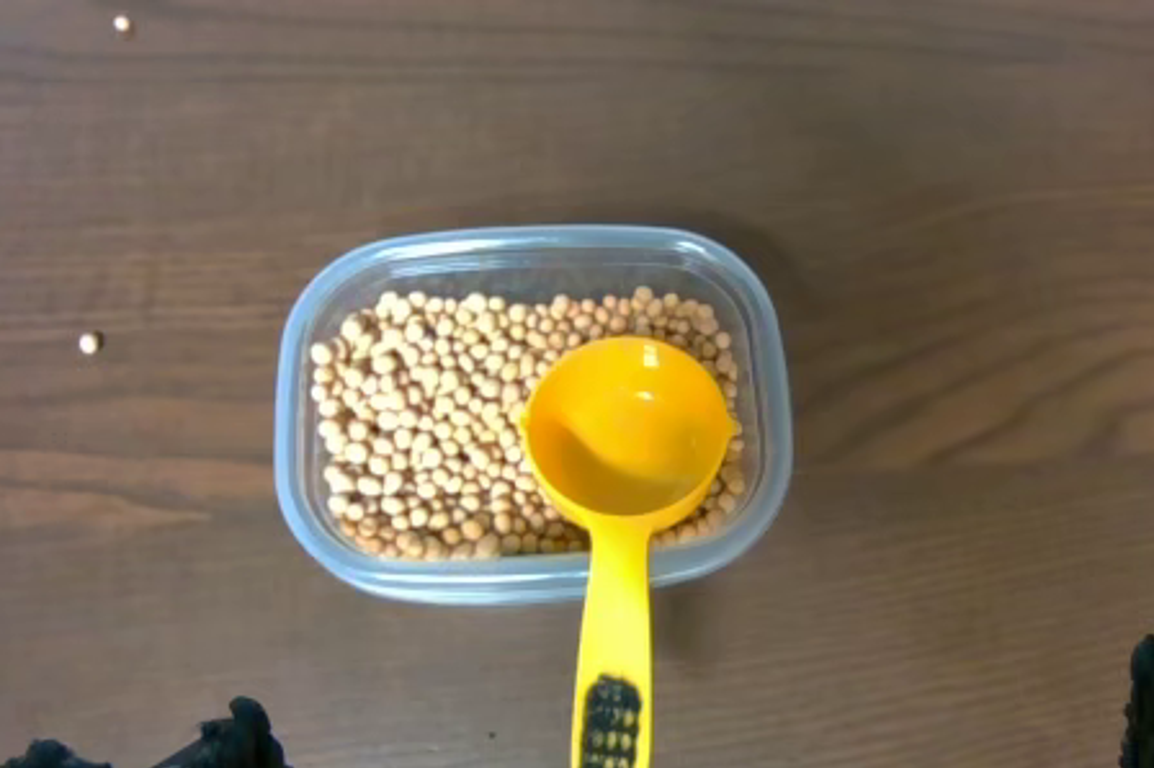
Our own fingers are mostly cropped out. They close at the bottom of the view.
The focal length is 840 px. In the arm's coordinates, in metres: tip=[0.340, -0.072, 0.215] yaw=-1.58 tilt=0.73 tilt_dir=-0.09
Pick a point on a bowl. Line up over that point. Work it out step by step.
Bowl: at (539, 261)
Going straight down, the gripper lands at: (637, 739)
Gap right in the picture ≈ -0.036 m
Gap up in the picture ≈ 0.153 m
Picture right, in the arm's axes = (cos(yaw), sin(yaw)) = (cos(-1.58), sin(-1.58)) = (-0.009, -1.000)
Picture up, in the arm's axes = (-sin(yaw), cos(yaw)) = (1.000, -0.009)
Move = gap right × picture right + gap up × picture up = -0.036 × (-0.009, -1.000) + 0.153 × (1.000, -0.009) = (0.153, 0.035) m
Goal = tip + move = (0.340, -0.072) + (0.153, 0.035) = (0.493, -0.037) m
Length of the move = √(0.153² + 0.035²) = 0.157 m
Lined up already (within 0.02 m)? 0.157 ≥ 0.02, so no
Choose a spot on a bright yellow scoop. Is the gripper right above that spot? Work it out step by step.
Bright yellow scoop: at (624, 423)
Going straight down, the gripper lands at: (637, 739)
Gap right in the picture ≈ -0.007 m
Gap up in the picture ≈ 0.099 m
Picture right, in the arm's axes = (cos(yaw), sin(yaw)) = (cos(-1.58), sin(-1.58)) = (-0.009, -1.000)
Picture up, in the arm's axes = (-sin(yaw), cos(yaw)) = (1.000, -0.009)
Move = gap right × picture right + gap up × picture up = -0.007 × (-0.009, -1.000) + 0.099 × (1.000, -0.009) = (0.099, 0.006) m
Goal = tip + move = (0.340, -0.072) + (0.099, 0.006) = (0.439, -0.066) m
Length of the move = √(0.099² + 0.006²) = 0.099 m
Lined up (within 0.02 m)? 0.099 ≥ 0.02, so no
